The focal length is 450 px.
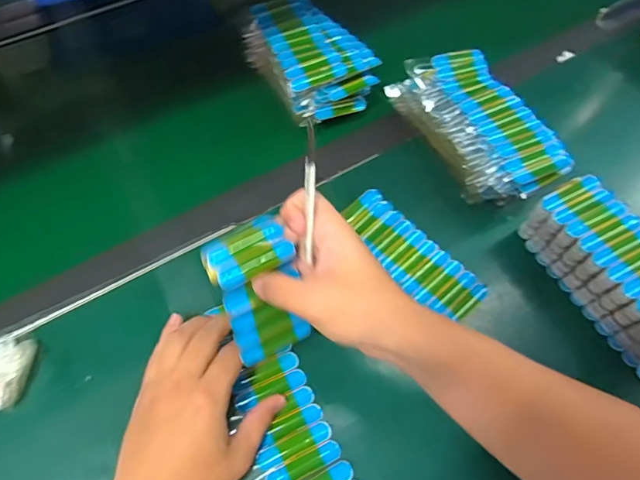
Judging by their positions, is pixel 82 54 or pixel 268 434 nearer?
pixel 268 434

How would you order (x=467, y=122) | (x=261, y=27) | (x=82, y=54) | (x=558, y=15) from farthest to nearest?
1. (x=558, y=15)
2. (x=82, y=54)
3. (x=261, y=27)
4. (x=467, y=122)

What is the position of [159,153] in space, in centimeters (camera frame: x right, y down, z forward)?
(-29.4, -15.7, 78.4)

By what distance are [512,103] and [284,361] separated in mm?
347

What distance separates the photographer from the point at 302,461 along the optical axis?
35.6 centimetres

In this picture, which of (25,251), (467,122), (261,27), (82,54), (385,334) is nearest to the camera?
(385,334)

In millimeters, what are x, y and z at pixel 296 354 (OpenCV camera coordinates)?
(-22, 101, 395)

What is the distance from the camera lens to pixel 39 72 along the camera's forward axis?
0.71 m

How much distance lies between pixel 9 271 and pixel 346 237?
1.900 feet

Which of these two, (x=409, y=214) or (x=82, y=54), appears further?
(x=82, y=54)

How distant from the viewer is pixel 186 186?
0.81m

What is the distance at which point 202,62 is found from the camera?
87.0 centimetres

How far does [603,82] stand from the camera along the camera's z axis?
0.64 m

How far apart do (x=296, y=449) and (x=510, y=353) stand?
0.18 m

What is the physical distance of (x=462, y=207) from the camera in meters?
0.52

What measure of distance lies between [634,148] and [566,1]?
906 millimetres

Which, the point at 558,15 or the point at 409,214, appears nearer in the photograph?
the point at 409,214

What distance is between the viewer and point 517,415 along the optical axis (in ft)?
0.98

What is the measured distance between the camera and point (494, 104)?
48.5 centimetres

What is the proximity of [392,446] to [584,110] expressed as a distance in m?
0.52

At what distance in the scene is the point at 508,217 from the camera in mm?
497

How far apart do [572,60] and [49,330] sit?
720 millimetres

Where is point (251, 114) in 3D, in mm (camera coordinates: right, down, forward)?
(-128, -230, 806)
